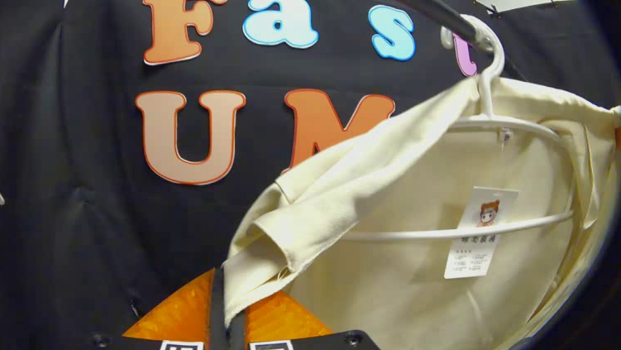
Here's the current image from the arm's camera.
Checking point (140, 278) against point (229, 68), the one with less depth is point (229, 68).
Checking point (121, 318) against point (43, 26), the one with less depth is point (43, 26).
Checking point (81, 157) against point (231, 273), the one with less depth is point (231, 273).
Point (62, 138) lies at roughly 53.2 cm from the camera.
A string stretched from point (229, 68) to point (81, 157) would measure 58.1 cm.
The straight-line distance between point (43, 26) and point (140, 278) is 112.5 cm.
